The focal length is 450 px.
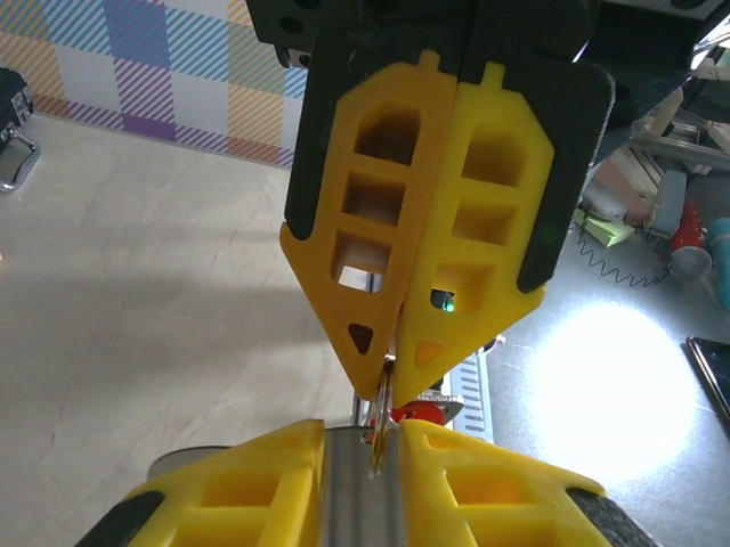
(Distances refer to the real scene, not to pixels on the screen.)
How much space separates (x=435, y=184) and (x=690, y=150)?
1.23m

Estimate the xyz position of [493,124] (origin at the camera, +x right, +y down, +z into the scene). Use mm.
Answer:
(23, -26, 77)

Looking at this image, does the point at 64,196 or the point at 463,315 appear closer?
the point at 463,315

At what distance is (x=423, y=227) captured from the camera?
0.265 ft

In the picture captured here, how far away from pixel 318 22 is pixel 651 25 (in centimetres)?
7.0

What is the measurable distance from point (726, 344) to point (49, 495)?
755 millimetres

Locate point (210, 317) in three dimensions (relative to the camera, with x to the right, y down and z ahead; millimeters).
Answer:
(-154, 44, 464)

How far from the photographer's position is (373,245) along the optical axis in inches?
3.29

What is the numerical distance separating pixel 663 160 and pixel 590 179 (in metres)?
0.44

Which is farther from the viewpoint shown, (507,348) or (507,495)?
(507,348)

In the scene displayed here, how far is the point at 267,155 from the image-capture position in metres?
0.76

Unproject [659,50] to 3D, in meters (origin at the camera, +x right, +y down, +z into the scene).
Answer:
(0.066, -0.049, 0.097)

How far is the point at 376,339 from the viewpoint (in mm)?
85

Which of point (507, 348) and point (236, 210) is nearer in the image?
point (507, 348)

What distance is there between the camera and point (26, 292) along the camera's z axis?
0.44 metres

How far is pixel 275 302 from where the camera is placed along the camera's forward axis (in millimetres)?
495

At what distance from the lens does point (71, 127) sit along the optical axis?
0.65 meters

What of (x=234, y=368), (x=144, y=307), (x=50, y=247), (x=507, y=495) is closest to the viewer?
(x=507, y=495)

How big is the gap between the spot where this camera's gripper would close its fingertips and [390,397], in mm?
14

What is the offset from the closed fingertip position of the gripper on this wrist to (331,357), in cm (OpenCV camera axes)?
(-2.9, 4.9, 36.5)

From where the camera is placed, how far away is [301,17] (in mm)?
99

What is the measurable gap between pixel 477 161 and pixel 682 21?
5.3 centimetres

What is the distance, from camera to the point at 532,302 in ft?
0.27

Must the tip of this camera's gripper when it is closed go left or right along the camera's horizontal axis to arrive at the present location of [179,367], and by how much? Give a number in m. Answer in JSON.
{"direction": "left", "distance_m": 0.168}

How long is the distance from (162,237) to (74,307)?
0.13 meters

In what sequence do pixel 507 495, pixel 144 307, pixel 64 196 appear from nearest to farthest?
1. pixel 507 495
2. pixel 144 307
3. pixel 64 196

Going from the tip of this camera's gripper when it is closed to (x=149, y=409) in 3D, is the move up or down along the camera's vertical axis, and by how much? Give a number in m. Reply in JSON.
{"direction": "down", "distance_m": 0.081}
